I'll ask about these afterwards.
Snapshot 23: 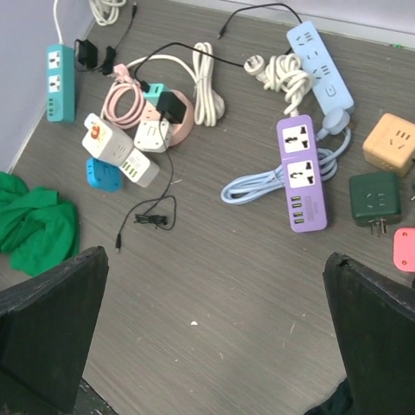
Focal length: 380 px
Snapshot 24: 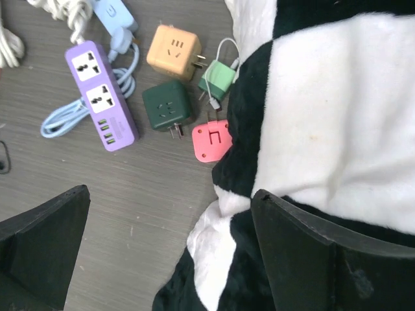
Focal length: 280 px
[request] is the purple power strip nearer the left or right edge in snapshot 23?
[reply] Right
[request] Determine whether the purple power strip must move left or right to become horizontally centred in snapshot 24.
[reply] Right
